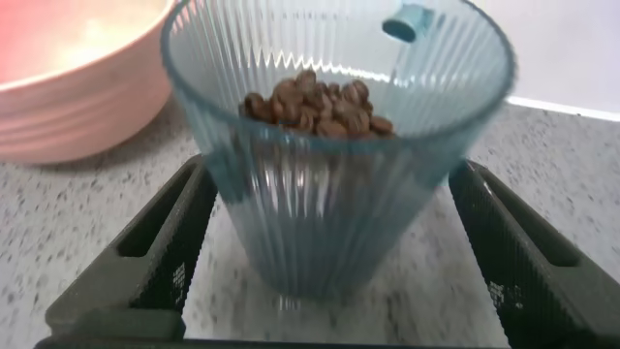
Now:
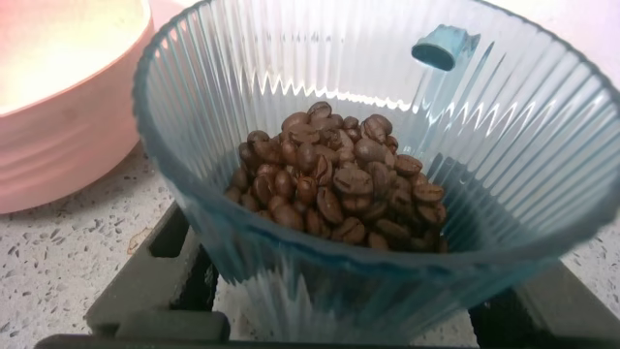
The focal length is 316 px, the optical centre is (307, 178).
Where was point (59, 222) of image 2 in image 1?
[97, 174]
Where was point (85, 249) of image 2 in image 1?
[121, 196]
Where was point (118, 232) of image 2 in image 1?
[147, 183]
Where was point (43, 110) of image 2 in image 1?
[91, 72]
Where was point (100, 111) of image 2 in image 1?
[134, 76]
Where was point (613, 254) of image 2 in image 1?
[581, 212]
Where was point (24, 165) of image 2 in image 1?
[75, 119]
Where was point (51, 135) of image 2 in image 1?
[96, 94]
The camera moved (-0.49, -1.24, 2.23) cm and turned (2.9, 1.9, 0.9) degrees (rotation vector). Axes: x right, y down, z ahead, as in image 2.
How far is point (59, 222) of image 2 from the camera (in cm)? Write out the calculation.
Match in image 1: (97, 174)
Lens distortion: small
With the camera's turn undone = (97, 174) rotated by (-2.9, -1.9, -0.9) degrees = (81, 194)
Disparity in y = 194 - 222 = -28 px
Pixels from centre = 194 - 178 = 16 px
Depth = (focal length * move down - pixels from centre * move ahead) / disparity = (316 * (-1.24) - 16 * 2.23) / (-28) = (-391.84 - 35.68) / (-28) = -427.52 / (-28) = 15.3 cm
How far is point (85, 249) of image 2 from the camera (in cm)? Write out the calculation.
Match in image 1: (121, 196)
Lens distortion: small
With the camera's turn undone = (121, 196) rotated by (-2.9, -1.9, -0.9) degrees = (106, 216)
Disparity in y = 216 - 249 = -33 px
Pixels from centre = 216 - 178 = 38 px
Depth = (focal length * move down - pixels from centre * move ahead) / disparity = (316 * (-1.24) - 38 * 2.23) / (-33) = (-391.84 - 84.74) / (-33) = -476.58 / (-33) = 14.4 cm
